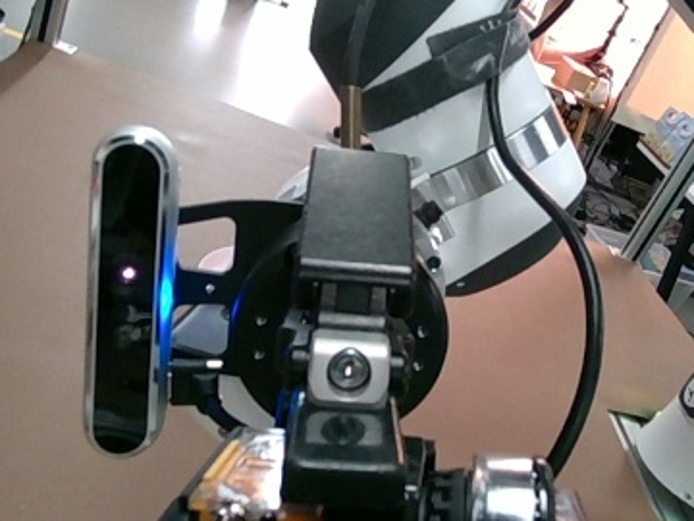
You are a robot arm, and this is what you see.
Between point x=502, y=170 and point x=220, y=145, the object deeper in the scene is point x=220, y=145.
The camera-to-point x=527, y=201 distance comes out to 0.396 m.
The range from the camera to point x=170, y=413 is 0.705 m.
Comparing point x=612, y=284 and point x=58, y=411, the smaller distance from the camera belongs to point x=58, y=411.
